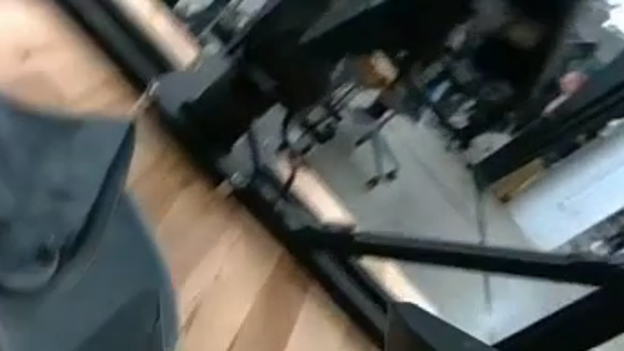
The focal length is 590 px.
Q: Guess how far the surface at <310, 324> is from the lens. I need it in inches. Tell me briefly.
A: Depth: 21.0 inches.
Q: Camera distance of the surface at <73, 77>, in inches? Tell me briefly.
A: Depth: 19.4 inches.
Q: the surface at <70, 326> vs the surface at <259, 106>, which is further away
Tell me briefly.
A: Farther: the surface at <259, 106>
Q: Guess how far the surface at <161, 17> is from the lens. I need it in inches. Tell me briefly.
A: The camera is 27.1 inches from the surface at <161, 17>.
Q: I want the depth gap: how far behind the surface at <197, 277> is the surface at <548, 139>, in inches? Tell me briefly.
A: The surface at <548, 139> sits 161.6 inches further back.
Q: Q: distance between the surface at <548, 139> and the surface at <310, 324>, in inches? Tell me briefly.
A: Close to 173.3 inches.
